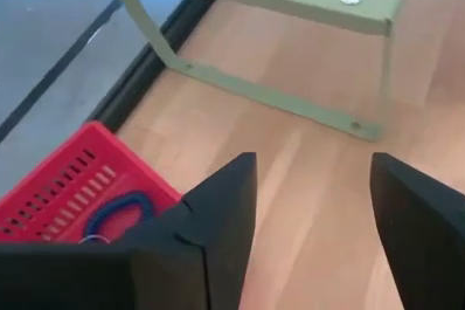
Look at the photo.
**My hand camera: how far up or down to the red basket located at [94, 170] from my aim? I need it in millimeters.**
89 millimetres down

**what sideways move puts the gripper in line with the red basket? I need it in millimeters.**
151 millimetres left

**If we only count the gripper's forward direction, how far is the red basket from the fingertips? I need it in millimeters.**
155 millimetres

